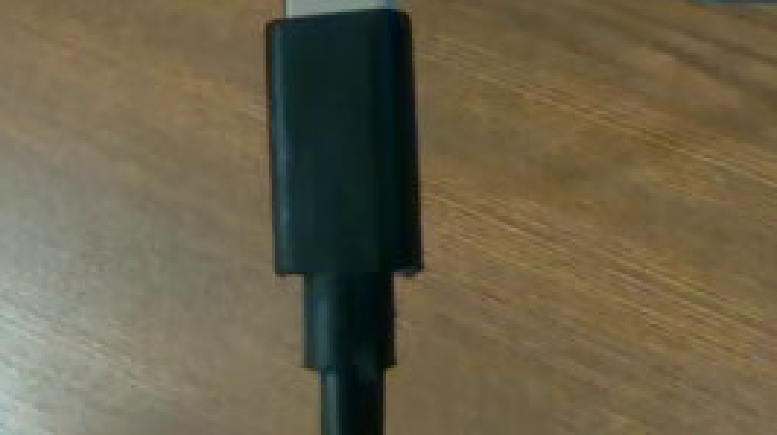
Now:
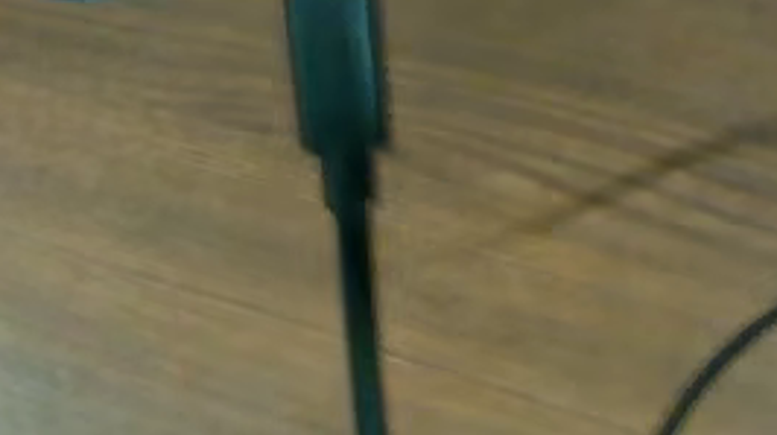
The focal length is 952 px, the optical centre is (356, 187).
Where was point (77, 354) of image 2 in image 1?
[202, 198]
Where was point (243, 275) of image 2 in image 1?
hidden
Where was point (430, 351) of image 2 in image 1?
[548, 223]
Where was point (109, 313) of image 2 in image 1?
[234, 161]
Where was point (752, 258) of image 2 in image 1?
out of view
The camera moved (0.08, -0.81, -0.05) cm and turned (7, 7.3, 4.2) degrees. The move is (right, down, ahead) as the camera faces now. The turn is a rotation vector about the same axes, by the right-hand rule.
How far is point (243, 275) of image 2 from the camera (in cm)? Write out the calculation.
Match in image 1: hidden, so can't triangulate
Depth ~ 34.1 cm
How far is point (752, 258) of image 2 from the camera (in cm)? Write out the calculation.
Match in image 1: out of view, so can't triangulate
Depth ~ 32.1 cm
